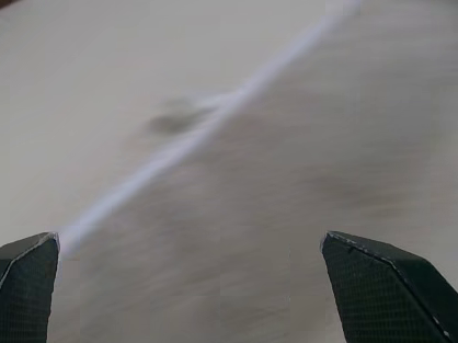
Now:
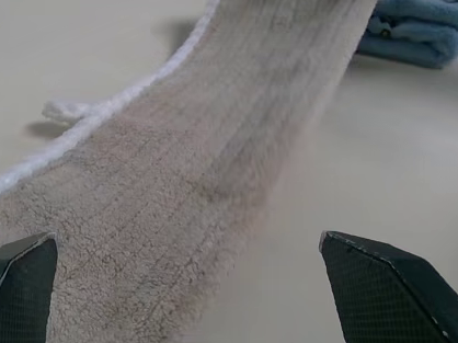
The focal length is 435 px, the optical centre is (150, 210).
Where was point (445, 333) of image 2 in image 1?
on the gripper
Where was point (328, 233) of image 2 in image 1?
on the gripper
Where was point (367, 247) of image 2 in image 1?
on the gripper
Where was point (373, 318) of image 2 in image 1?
on the gripper
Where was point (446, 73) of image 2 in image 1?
out of view
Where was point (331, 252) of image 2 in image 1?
on the gripper
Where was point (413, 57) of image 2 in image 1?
out of view
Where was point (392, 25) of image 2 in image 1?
out of view
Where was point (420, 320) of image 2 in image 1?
on the gripper
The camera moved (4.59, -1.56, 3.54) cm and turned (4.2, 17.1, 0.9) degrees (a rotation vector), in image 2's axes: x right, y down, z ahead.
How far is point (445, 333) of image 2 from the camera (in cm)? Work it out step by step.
In image 1: it moves with the camera, so can't triangulate
Estimated depth ~ 6.1 cm
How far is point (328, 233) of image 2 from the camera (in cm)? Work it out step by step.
In image 1: it moves with the camera, so can't triangulate
Estimated depth ~ 9.9 cm
